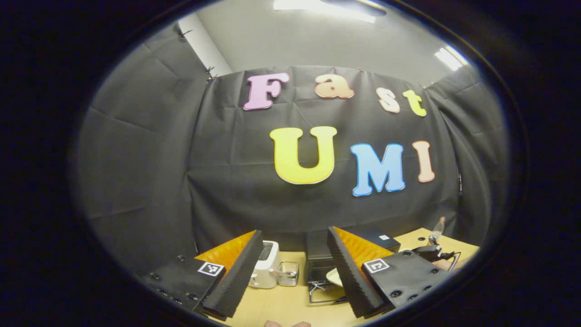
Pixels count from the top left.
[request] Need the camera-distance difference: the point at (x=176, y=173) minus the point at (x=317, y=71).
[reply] Approximately -26.3 cm.
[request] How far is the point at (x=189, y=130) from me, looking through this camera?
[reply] Approximately 69.1 cm.
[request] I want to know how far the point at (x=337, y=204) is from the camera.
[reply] Approximately 68.6 cm.
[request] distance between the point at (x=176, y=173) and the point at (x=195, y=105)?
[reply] Approximately 52.4 cm.
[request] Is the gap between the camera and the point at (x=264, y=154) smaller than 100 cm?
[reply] Yes.
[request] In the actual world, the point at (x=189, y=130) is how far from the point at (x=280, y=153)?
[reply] Approximately 58.7 cm.
